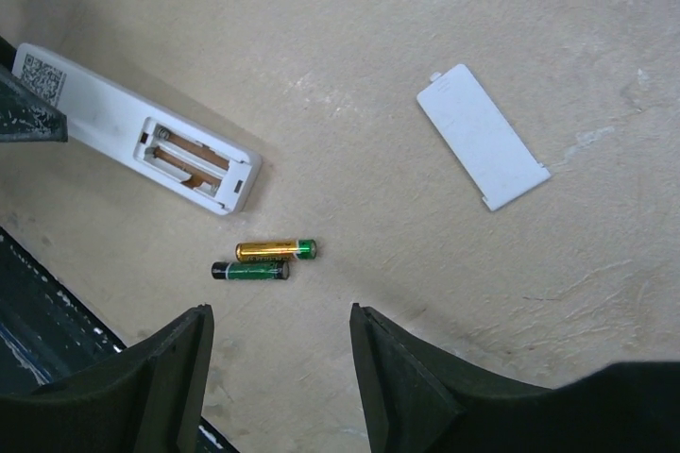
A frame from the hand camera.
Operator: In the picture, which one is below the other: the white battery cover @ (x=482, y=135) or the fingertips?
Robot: The fingertips appear below the white battery cover @ (x=482, y=135) in the picture.
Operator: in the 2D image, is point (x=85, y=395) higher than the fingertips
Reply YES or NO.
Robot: NO.
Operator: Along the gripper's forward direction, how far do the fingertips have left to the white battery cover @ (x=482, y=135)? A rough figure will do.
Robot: Still 7 centimetres.
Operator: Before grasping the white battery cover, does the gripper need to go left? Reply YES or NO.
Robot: NO
